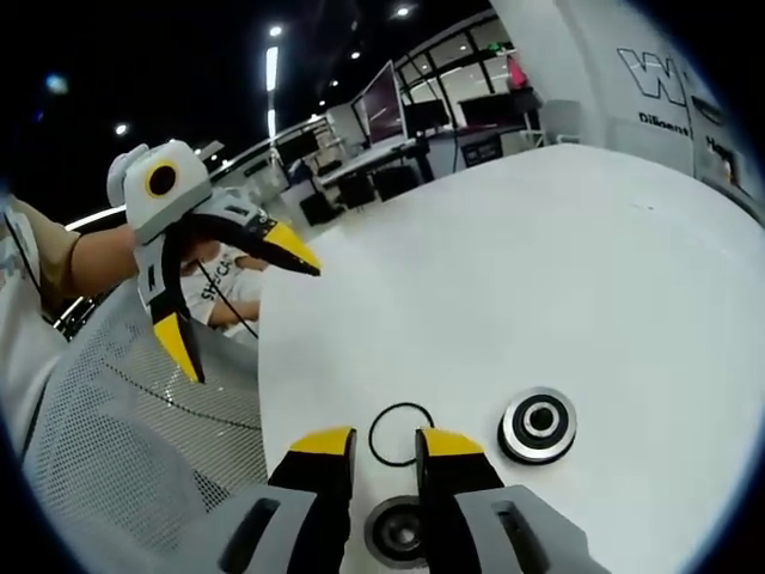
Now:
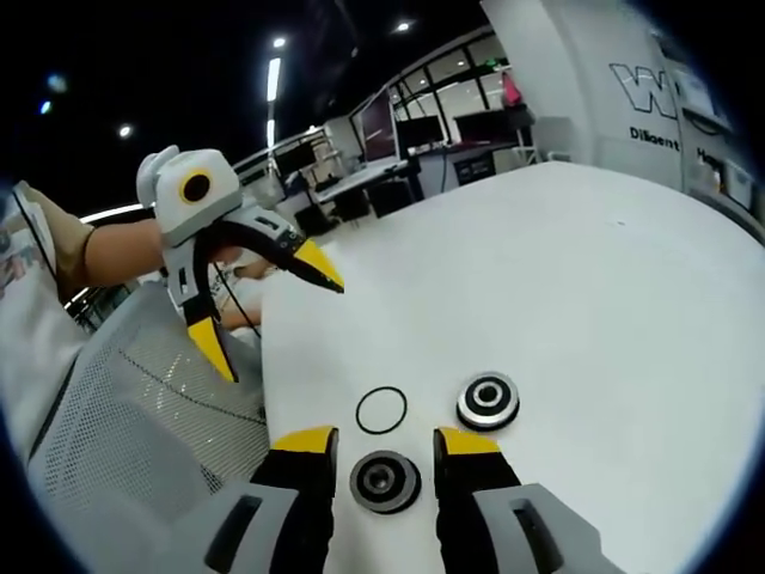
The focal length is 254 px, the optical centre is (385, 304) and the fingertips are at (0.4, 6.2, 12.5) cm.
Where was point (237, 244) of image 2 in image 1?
[211, 238]
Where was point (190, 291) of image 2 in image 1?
[158, 288]
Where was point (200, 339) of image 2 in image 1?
[165, 337]
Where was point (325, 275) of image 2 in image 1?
[298, 257]
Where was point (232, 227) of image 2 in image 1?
[203, 219]
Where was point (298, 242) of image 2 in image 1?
[269, 225]
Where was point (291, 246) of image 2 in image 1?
[261, 230]
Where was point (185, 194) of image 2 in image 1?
[151, 187]
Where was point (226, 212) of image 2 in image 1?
[196, 204]
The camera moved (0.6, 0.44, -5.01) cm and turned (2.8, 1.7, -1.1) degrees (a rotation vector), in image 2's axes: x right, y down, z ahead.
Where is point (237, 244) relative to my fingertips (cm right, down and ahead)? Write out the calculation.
Same point in image 1: (211, 238)
Lens distortion: too large to triangulate
Estimated depth ≈ 19.3 cm
Right of the camera ≈ -13.1 cm
Down from the camera ≈ -5.3 cm
From the fingertips = (right, down, depth) - fingertips = (-13.1, -5.3, 19.3) - (0.4, 6.2, 12.5) = (-13.5, -11.5, 6.8) cm
Between the fingers? no
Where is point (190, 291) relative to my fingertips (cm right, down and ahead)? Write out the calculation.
Same point in image 1: (158, 288)
Lens distortion: too large to triangulate
Estimated depth ≈ 14.6 cm
Right of the camera ≈ -14.3 cm
Down from the camera ≈ -1.0 cm
From the fingertips = (right, down, depth) - fingertips = (-14.3, -1.0, 14.6) - (0.4, 6.2, 12.5) = (-14.7, -7.2, 2.1) cm
Between the fingers? no
